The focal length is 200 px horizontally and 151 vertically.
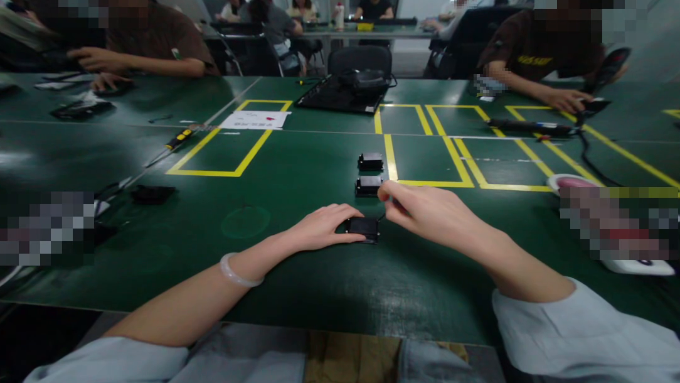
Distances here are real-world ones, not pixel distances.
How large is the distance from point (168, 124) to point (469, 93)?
1.29 meters

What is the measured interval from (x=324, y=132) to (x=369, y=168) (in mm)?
253

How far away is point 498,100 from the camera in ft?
2.64

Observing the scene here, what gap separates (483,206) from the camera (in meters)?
0.41

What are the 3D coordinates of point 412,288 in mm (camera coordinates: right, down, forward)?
(106, 188, 287)

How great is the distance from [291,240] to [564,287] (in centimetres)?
30.4

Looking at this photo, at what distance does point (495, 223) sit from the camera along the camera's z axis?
1.236ft

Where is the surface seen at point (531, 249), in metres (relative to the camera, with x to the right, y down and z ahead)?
(0.323, 0.131, 0.330)

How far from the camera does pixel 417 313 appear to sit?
266 mm

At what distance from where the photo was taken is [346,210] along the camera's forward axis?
34.0 cm

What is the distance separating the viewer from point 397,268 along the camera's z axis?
0.31 meters

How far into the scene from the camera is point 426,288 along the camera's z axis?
287mm

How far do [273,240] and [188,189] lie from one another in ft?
1.04

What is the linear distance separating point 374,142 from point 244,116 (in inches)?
19.67

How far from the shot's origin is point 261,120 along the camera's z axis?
711 mm

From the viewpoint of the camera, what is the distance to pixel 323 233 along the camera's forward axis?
302mm

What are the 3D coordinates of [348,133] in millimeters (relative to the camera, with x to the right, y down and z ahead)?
(28, -244, 632)
